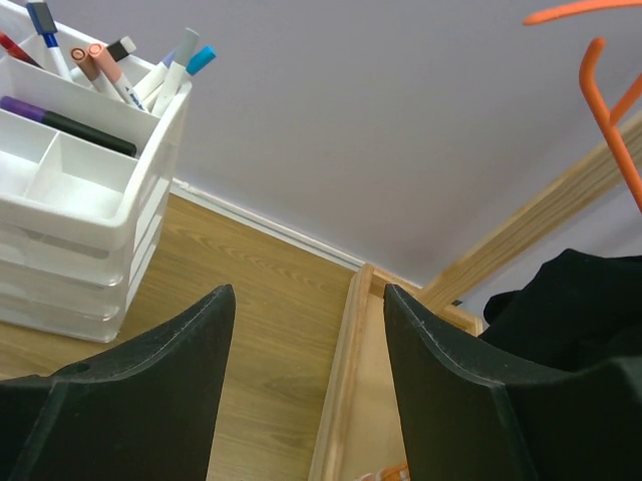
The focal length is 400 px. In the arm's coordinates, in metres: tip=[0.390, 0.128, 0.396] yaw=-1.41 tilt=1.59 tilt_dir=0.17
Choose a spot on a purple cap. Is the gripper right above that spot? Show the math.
Purple cap: at (10, 104)
Spot straight below the gripper: (171, 478)
Offset right in the picture ≈ -0.214 m
Offset up in the picture ≈ 0.217 m
Picture right, in the arm's axes = (cos(yaw), sin(yaw)) = (cos(-1.41), sin(-1.41)) = (0.160, -0.987)
Picture up, in the arm's axes = (-sin(yaw), cos(yaw)) = (0.987, 0.160)
Move = offset right × picture right + offset up × picture up = -0.214 × (0.160, -0.987) + 0.217 × (0.987, 0.160) = (0.180, 0.246) m
New position = tip + move = (0.390, 0.128) + (0.180, 0.246) = (0.570, 0.374) m
Distance to move = √(0.180² + 0.246²) = 0.305 m
Lined up (within 0.02 m)? 0.305 ≥ 0.02, so no
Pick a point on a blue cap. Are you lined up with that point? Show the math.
Blue cap: at (206, 55)
Spot straight below the gripper: (171, 478)
Offset right in the picture ≈ -0.078 m, ignoring height (the point only appears right of the landing spot because of the viewpoint)
Offset up in the picture ≈ 0.285 m
Picture right, in the arm's axes = (cos(yaw), sin(yaw)) = (cos(-1.41), sin(-1.41)) = (0.160, -0.987)
Picture up, in the arm's axes = (-sin(yaw), cos(yaw)) = (0.987, 0.160)
Move = offset right × picture right + offset up × picture up = -0.078 × (0.160, -0.987) + 0.285 × (0.987, 0.160) = (0.269, 0.123) m
New position = tip + move = (0.390, 0.128) + (0.269, 0.123) = (0.659, 0.251) m
Distance to move = √(0.269² + 0.123²) = 0.296 m
Lined up (within 0.02 m)? 0.296 ≥ 0.02, so no
